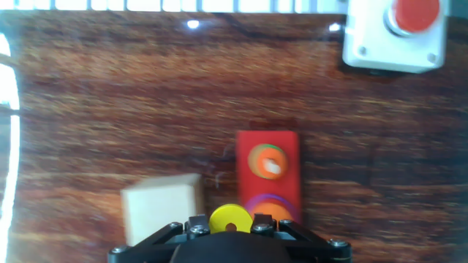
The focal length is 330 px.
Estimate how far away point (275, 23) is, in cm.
34.7
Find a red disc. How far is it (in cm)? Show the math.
Position in the image: (417, 12)
Edges: (395, 16), (437, 16)
Size in the image = 437 - 395 = 42 px
True size ≈ 3.1 cm
Depth = focal length × true size / size in the image = 330 × 3.1 / 42 = 24.4 cm
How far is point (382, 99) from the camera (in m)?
0.344
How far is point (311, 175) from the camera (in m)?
0.348
